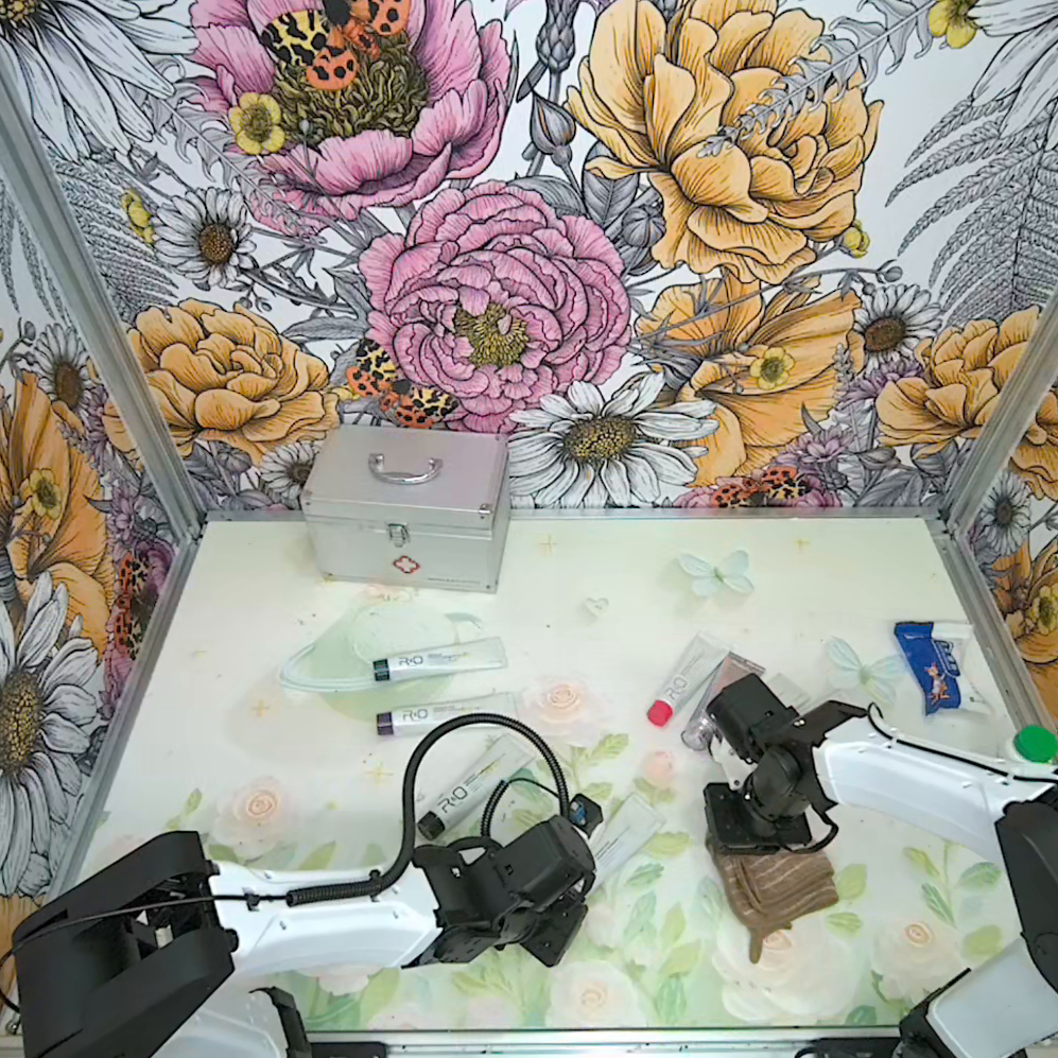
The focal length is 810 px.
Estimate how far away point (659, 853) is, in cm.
90.4
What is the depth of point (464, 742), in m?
0.972
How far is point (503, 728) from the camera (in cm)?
76.5
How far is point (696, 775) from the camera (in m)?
0.958
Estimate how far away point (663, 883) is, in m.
0.883
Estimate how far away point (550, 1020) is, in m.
0.793
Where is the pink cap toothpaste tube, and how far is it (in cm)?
(704, 656), 106.6 cm
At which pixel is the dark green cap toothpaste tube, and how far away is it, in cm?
(457, 658), 105.4 cm
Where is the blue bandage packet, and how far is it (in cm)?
(936, 669), 101.9 cm
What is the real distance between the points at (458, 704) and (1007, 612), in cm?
79.8
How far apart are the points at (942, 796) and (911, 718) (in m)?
0.513
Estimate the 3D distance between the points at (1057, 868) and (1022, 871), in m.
0.021
